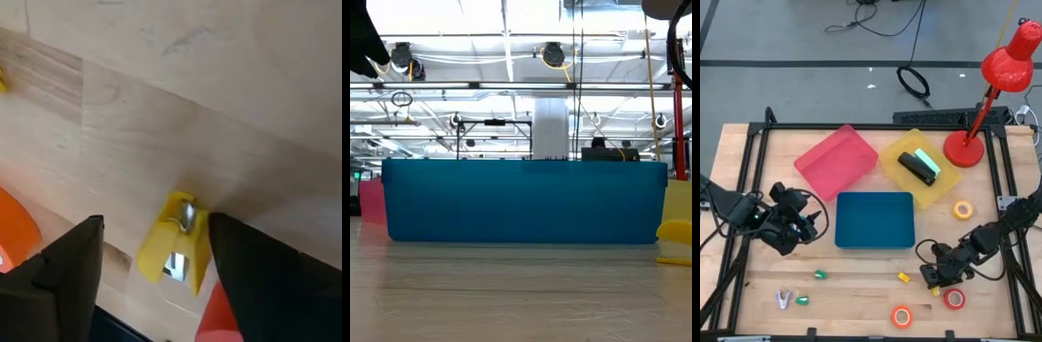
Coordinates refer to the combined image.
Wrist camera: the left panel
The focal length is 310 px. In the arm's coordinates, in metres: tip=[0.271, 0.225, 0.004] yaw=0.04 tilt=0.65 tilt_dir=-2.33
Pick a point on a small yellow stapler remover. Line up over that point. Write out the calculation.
Small yellow stapler remover: at (176, 249)
Where the gripper would land: (157, 225)
Gap right in the picture ≈ 0.010 m
Gap up in the picture ≈ 0.002 m
Picture right, in the arm's axes = (cos(yaw), sin(yaw)) = (cos(0.04), sin(0.04)) = (0.999, 0.040)
Picture up, in the arm's axes = (-sin(yaw), cos(yaw)) = (-0.040, 0.999)
Move = gap right * picture right + gap up * picture up = 0.010 * (0.999, 0.040) + 0.002 * (-0.040, 0.999) = (0.010, 0.002) m
Goal = tip + move = (0.271, 0.225) + (0.010, 0.002) = (0.281, 0.227) m
Distance to move = sqrt(0.010^2 + 0.002^2) = 0.010 m
Already lined up (within 0.02 m)? 0.010 < 0.02, so yes
